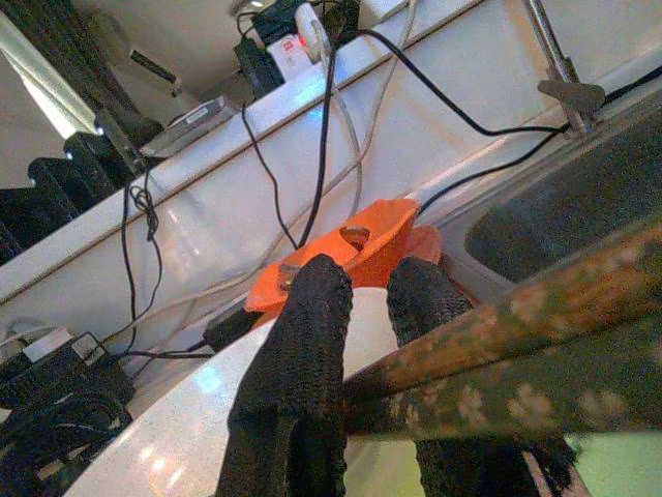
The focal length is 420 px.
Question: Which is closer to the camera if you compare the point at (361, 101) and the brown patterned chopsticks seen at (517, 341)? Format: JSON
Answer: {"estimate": "brown patterned chopsticks seen at (517, 341)"}

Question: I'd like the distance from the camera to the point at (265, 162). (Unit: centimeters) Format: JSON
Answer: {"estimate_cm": 53.7}

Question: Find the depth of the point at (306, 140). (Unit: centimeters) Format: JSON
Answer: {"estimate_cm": 53.3}

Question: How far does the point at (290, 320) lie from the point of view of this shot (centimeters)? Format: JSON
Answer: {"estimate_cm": 7.6}

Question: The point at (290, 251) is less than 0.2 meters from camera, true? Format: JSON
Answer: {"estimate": false}

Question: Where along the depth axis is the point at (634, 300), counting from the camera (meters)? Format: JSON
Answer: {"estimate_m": 0.042}

